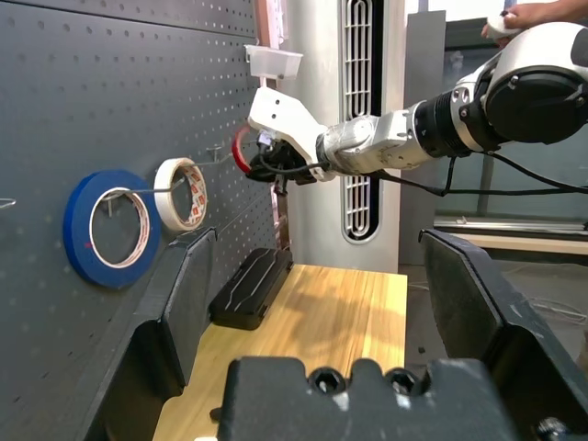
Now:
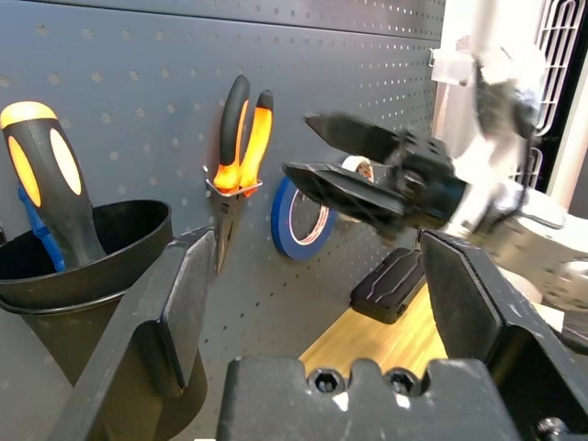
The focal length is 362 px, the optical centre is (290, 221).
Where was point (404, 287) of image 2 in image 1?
[264, 287]
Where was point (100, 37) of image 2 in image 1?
out of view
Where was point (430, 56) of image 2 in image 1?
[245, 52]
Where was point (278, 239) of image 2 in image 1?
[80, 267]
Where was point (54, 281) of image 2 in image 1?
out of view
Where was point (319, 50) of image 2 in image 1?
[91, 40]
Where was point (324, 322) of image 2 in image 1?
hidden
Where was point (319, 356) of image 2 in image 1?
hidden
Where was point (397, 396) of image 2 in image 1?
on the gripper
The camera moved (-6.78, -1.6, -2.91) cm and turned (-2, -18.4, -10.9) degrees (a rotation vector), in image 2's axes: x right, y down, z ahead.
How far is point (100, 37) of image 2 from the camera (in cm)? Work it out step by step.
In image 1: out of view, so can't triangulate
Depth: about 21.8 cm
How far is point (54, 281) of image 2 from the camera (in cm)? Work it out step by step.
In image 1: out of view, so can't triangulate
Depth: about 13.9 cm
